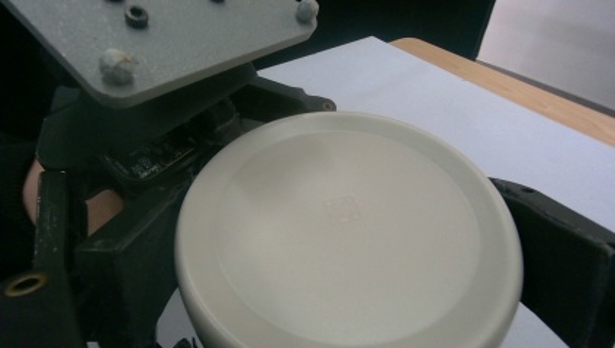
What is the distance between the camera and the spot at [247, 195]?
Answer:
3.1 in.
Next: the spot at [506, 155] or the spot seen at [347, 232], which is closer to the camera?
Answer:
The spot seen at [347, 232].
closer to camera: the spot at [135, 71] or the spot at [263, 103]?
Answer:
The spot at [135, 71].
Tell me the distance from the viewpoint to the spot at [473, 225].
Answer:
3.0 in.
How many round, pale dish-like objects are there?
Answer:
There is one round, pale dish-like object.
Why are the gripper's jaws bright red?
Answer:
They're not red; they're black.
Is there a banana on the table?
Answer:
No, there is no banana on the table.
